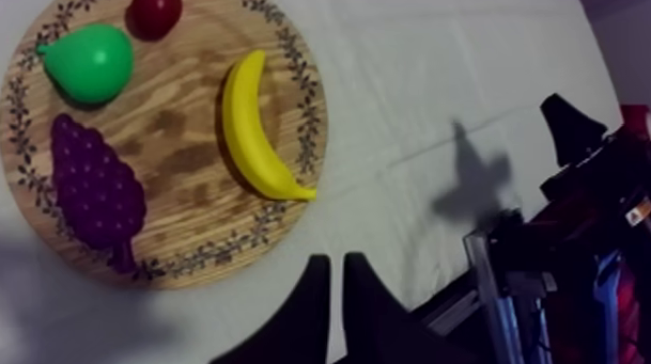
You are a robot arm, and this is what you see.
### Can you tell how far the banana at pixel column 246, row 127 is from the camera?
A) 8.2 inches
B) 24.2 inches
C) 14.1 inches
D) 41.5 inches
C

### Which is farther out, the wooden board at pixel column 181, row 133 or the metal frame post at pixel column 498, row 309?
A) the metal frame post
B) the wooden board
A

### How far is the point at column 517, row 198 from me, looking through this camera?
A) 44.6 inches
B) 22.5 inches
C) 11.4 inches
B

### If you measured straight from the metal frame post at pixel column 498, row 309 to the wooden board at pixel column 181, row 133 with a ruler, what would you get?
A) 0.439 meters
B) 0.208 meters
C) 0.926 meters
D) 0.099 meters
A

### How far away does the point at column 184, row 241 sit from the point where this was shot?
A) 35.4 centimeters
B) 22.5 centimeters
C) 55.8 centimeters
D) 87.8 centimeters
A

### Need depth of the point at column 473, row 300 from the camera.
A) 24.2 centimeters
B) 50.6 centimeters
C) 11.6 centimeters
B

